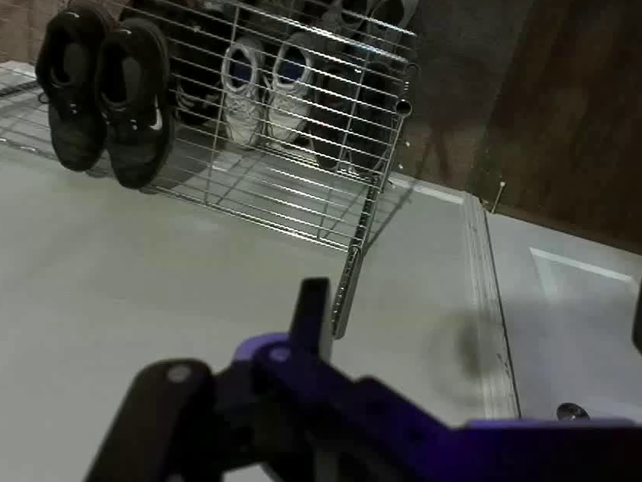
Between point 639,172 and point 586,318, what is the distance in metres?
0.602

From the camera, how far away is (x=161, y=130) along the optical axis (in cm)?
111.5

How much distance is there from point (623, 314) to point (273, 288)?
824 mm

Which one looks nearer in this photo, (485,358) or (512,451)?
(512,451)

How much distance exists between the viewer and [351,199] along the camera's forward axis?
1.484 m

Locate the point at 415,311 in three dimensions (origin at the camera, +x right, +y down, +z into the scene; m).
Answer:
(0.184, 0.138, 1.091)

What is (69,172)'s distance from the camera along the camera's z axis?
51.35 inches

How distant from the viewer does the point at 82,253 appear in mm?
1046

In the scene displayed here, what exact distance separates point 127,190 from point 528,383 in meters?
0.918

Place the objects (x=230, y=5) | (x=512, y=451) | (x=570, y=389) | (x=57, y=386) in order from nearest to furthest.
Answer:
1. (x=512, y=451)
2. (x=57, y=386)
3. (x=570, y=389)
4. (x=230, y=5)

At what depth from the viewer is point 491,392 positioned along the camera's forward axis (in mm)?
915

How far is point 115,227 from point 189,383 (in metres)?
1.096

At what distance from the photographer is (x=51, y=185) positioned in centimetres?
123.5

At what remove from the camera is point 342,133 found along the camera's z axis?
4.805 ft

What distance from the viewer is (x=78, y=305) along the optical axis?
920 mm

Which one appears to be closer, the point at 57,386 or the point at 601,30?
the point at 57,386

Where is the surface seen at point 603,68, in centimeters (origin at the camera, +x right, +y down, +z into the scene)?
(75.6, -46.3, 145.1)

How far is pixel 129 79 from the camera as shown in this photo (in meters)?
1.048

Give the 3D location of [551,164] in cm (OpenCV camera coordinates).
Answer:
(67.2, -22.3, 159.4)

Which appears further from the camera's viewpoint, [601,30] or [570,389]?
[601,30]

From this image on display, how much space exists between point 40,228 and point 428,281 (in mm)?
756

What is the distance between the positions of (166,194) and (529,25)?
3.296 ft

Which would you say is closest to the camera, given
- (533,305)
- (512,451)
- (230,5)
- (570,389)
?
(512,451)
